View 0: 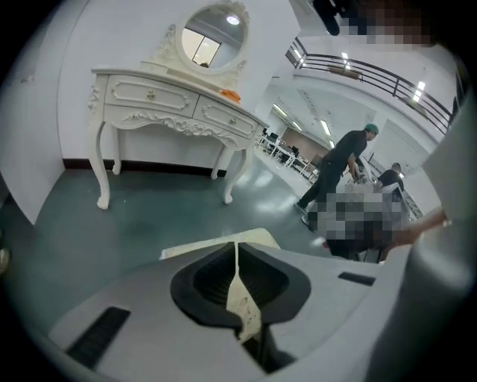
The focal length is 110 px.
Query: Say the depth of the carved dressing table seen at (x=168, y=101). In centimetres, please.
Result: approx. 35.8 centimeters
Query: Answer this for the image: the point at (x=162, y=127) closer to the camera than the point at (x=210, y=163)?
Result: yes
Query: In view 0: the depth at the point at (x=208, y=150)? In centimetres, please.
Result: approx. 110.5 centimeters
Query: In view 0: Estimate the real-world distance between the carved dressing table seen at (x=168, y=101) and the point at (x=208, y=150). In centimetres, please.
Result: approx. 74.7 centimeters
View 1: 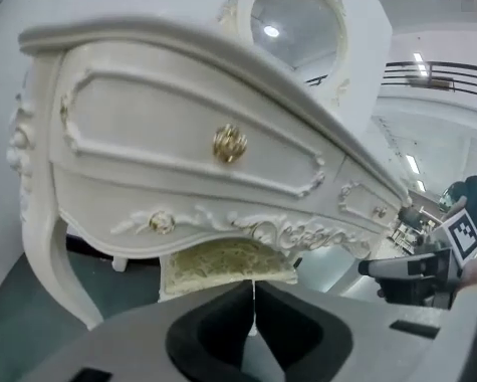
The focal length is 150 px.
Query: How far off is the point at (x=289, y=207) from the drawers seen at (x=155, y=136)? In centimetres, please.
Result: approx. 20.0 centimeters
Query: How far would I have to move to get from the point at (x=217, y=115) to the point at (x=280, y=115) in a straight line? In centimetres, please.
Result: approx. 7.3 centimeters
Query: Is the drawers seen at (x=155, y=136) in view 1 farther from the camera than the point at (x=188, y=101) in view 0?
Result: no
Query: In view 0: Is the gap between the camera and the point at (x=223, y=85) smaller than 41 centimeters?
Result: no
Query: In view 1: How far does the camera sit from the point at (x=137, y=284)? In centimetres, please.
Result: approx. 59.5 centimeters
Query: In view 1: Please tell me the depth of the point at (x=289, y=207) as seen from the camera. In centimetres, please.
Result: approx. 23.0 centimeters
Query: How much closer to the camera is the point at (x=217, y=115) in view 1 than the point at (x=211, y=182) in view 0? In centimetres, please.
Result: 109.8 centimeters
